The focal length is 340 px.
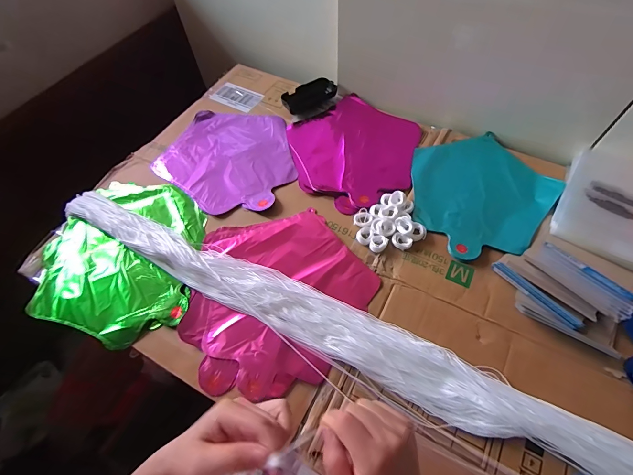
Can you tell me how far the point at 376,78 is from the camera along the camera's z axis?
66.2 centimetres

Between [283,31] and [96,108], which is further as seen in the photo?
[283,31]

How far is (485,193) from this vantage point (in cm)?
55.0

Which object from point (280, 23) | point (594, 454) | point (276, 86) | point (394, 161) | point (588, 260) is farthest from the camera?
point (280, 23)

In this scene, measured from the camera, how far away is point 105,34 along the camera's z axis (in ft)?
3.122

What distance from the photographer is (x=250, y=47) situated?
3.486 feet

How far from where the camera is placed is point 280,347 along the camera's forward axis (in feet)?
1.401

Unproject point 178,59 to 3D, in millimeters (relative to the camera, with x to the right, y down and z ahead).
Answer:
(-448, -581, 1096)

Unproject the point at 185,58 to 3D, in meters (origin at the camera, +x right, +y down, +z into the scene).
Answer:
(-0.434, -0.593, 1.115)

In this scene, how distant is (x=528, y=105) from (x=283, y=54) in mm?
796

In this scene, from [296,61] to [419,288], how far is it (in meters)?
0.957

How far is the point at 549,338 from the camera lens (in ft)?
1.399

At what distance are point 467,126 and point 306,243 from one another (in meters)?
0.404

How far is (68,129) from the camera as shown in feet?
2.809

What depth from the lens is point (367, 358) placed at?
1.334ft

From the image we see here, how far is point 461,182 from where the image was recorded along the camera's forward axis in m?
0.562

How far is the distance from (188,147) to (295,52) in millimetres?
676

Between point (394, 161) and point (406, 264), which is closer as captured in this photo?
point (406, 264)

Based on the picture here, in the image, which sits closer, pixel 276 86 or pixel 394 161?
pixel 394 161

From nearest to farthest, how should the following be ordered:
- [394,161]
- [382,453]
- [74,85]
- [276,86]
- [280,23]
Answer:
[382,453], [394,161], [276,86], [74,85], [280,23]

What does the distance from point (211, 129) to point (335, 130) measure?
238 mm

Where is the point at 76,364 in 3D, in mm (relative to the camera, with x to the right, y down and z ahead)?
(-604, 320, 846)

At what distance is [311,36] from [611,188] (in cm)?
92.0
